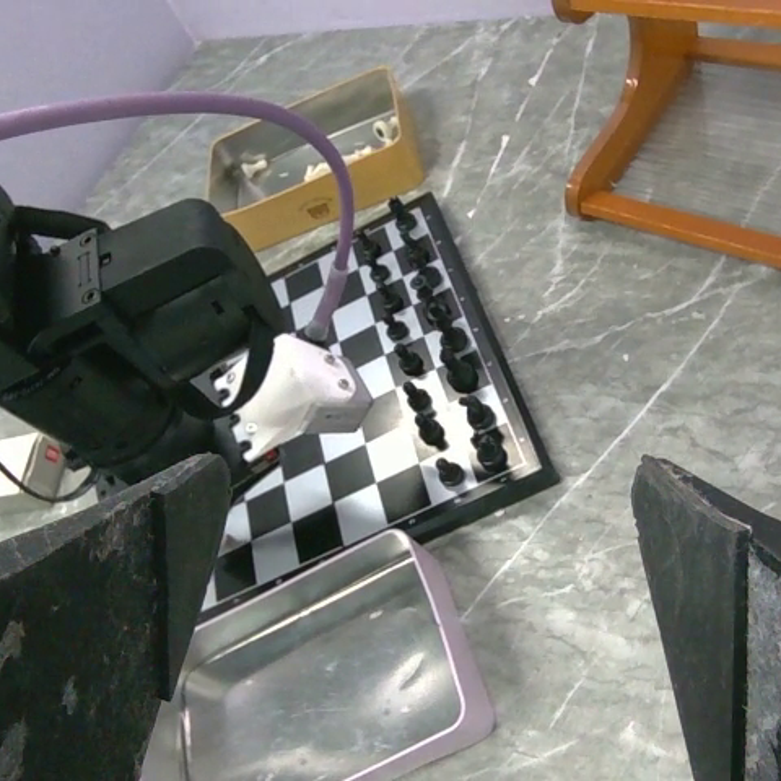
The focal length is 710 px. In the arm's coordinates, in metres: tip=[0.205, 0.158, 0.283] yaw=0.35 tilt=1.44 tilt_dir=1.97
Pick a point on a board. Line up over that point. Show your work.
Board: at (349, 487)
Going straight down, the gripper lands at: (621, 685)
Offset right in the picture ≈ -0.162 m
Offset up in the picture ≈ 0.128 m
Picture right, in the arm's axes = (cos(yaw), sin(yaw)) = (cos(0.35), sin(0.35)) = (0.939, 0.343)
Picture up, in the arm's axes = (-sin(yaw), cos(yaw)) = (-0.343, 0.939)
Move = offset right × picture right + offset up × picture up = -0.162 × (0.939, 0.343) + 0.128 × (-0.343, 0.939) = (-0.196, 0.065) m
New position = tip + move = (0.205, 0.158) + (-0.196, 0.065) = (0.009, 0.223) m
Length of the move = √((-0.196)² + 0.065²) = 0.206 m
Lined up already (within 0.02 m)? 0.206 ≥ 0.02, so no
